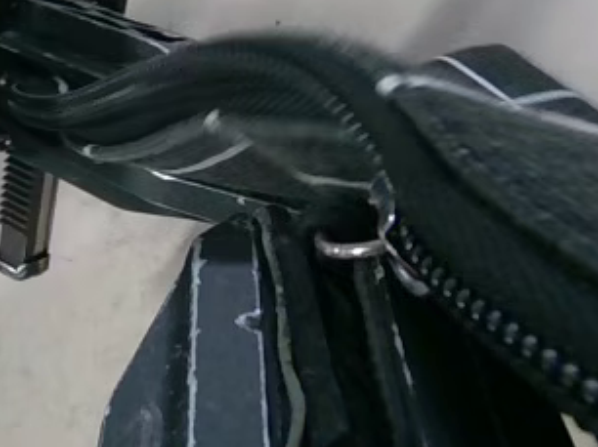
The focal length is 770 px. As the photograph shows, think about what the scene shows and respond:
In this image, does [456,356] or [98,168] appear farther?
[98,168]

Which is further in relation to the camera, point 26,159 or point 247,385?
point 26,159

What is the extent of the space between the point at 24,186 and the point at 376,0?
11.0 centimetres

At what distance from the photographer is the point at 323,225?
78 millimetres

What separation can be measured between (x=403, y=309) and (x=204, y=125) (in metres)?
0.037

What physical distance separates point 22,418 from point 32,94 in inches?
4.87

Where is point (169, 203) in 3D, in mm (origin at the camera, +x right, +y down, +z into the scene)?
(-20, -3, 114)

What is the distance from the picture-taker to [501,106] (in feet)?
0.226

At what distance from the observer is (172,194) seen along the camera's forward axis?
0.111m

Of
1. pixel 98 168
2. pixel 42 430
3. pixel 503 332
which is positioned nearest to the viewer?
pixel 503 332

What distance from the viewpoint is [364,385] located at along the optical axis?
0.215ft

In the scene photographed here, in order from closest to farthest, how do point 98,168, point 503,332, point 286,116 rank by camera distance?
point 503,332 < point 286,116 < point 98,168

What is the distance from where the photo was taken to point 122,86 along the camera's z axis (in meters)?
0.106

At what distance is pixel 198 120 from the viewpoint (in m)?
0.093

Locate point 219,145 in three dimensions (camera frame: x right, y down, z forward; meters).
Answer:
(-0.010, -0.009, 0.092)

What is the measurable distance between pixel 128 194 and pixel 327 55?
6.7 cm

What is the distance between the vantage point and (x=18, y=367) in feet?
0.769

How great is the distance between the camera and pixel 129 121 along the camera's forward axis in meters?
0.106

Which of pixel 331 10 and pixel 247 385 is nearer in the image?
pixel 247 385

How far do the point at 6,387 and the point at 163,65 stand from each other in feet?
0.561

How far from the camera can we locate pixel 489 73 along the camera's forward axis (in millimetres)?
77

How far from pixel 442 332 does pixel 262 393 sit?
1.6 cm

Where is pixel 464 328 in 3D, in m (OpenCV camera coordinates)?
(0.014, 0.009, 0.067)
